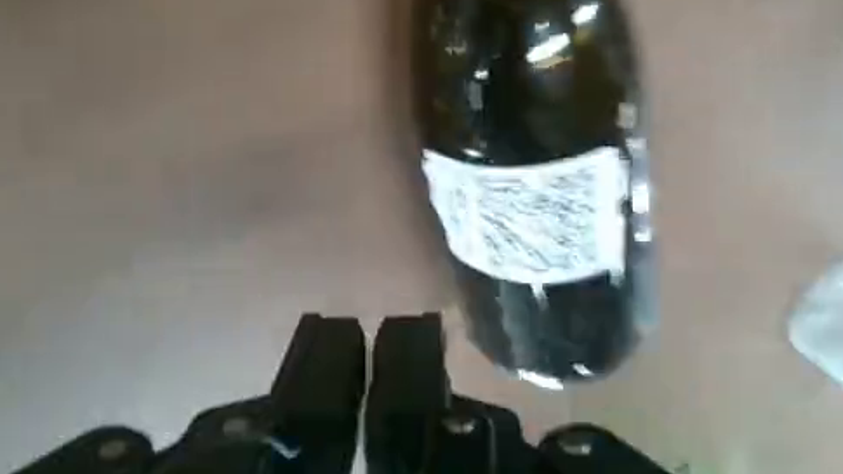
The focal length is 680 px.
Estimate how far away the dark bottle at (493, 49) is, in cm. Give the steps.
True span ≈ 7.1 cm
Edges: (415, 58), (629, 36)
Apparent span = √((629 − 415)² + (58 − 36)²) = 215 px
Distance = focal length × true span / apparent span = 680 × 7.1 / 215 = 22.5 cm
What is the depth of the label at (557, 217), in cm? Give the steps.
True span ≈ 6.5 cm
Edges: (440, 221), (624, 216)
Apparent span = √((624 − 440)² + (221 − 216)²) = 184 px
Distance = focal length × true span / apparent span = 680 × 6.5 / 184 = 24.0 cm
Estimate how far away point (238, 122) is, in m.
0.245
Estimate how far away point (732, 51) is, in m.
0.348
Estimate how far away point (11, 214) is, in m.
0.224
